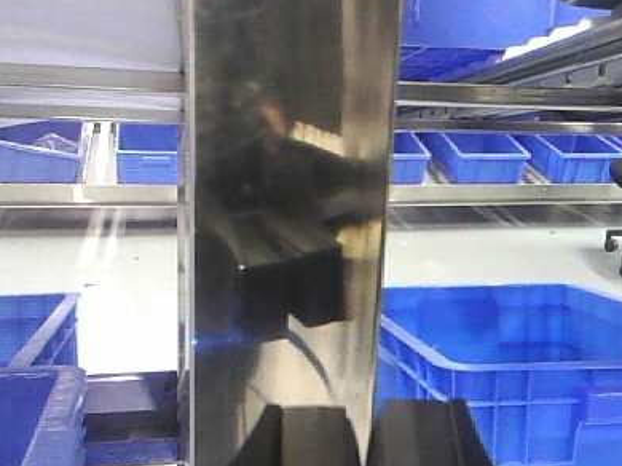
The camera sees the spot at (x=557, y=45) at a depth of 53.6 cm.
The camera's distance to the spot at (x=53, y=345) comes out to 66.4 cm.
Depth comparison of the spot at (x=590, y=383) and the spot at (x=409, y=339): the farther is the spot at (x=409, y=339).
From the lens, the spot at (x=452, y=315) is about 98.2 cm away.
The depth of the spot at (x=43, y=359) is 61.9 cm.
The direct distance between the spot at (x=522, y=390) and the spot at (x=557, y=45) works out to 25.2 cm.
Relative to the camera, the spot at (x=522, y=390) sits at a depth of 58.2 cm.
